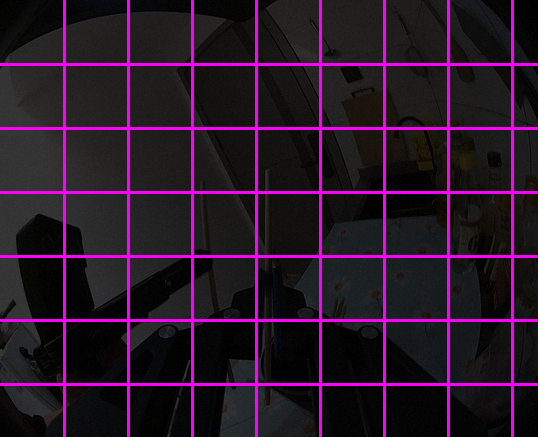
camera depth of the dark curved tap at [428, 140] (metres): 0.61
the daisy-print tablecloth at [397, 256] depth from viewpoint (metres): 0.44
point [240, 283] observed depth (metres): 1.70
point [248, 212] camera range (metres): 1.74
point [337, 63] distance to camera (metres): 0.75
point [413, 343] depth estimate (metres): 0.24
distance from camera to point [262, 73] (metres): 1.00
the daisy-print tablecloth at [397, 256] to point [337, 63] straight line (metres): 0.92
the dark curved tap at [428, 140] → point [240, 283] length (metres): 1.66
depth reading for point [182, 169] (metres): 1.39
